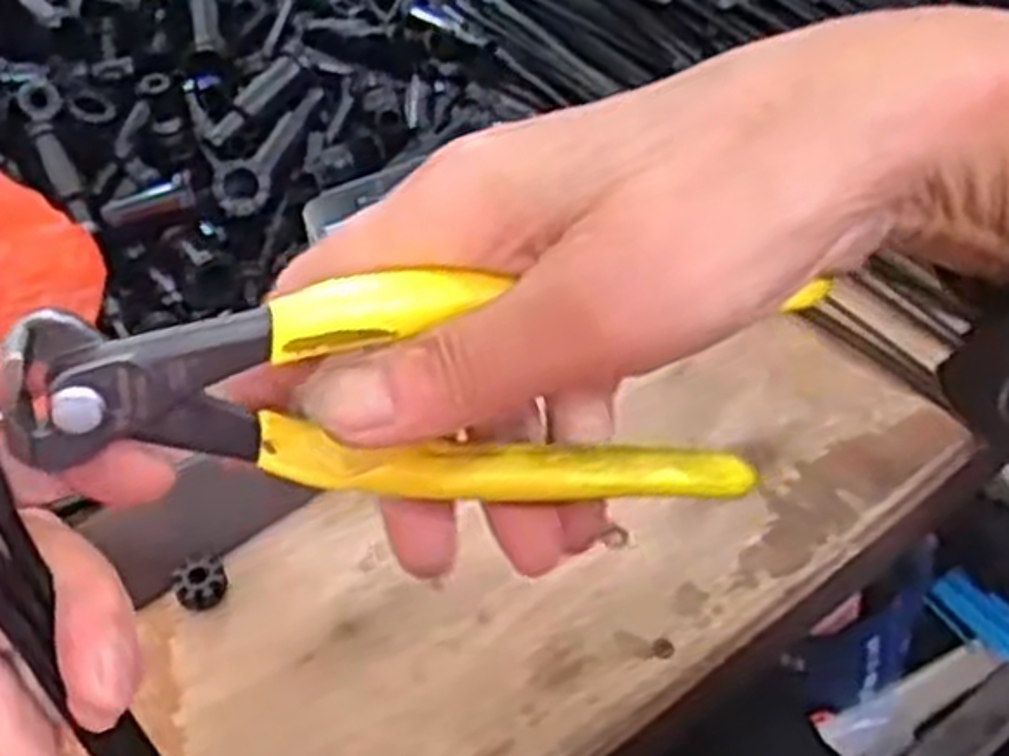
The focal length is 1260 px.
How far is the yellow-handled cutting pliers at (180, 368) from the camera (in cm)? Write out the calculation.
Edges: (16, 457), (739, 457)
Actual span parallel to the image plane ≈ 14.7 cm
Apparent span = 739 - 16 = 723 px
Depth = focal length × actual span / apparent span = 1260 × 14.7 / 723 = 25.6 cm
